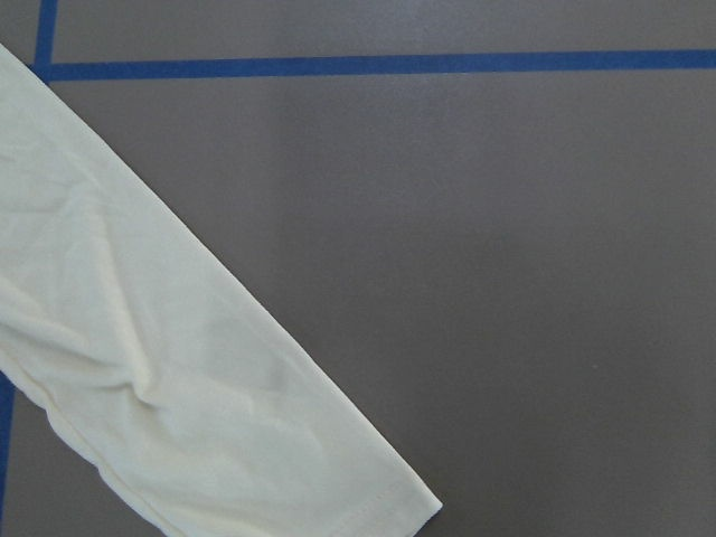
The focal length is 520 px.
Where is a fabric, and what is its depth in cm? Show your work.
Location: (160, 369)
Edge pixels: (57, 433), (227, 271)
Apparent size = sqrt((227 - 57)^2 + (433 - 271)^2) = 235 px
Real size ≈ 11.5 cm
Depth = focal length * real size / apparent size = 520 * 11.5 / 235 = 25.4 cm
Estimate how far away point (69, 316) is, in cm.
26.1
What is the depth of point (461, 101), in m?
0.263
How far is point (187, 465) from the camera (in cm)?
24.5
